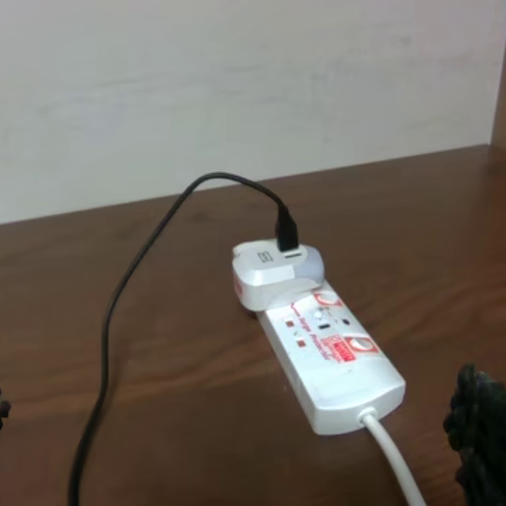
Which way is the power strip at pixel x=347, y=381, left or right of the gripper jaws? right
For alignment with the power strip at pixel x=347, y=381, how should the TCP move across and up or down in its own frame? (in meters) right 0.082 m and down 0.119 m
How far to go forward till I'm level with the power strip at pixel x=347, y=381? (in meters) about 0.151 m
